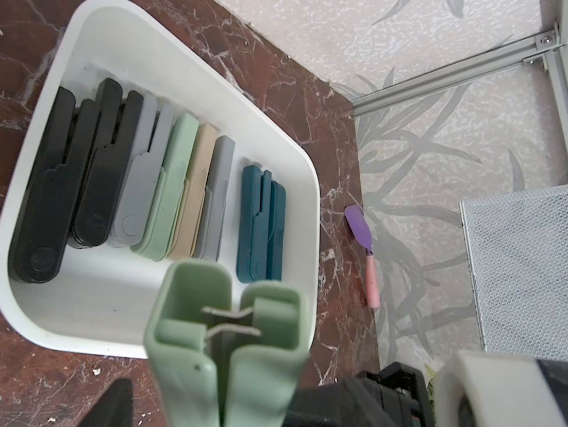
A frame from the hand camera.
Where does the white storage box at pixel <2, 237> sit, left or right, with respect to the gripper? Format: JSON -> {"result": "left"}
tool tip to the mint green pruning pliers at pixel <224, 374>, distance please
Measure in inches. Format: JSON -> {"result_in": 0.4}
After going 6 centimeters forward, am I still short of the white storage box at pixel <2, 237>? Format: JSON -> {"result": true}
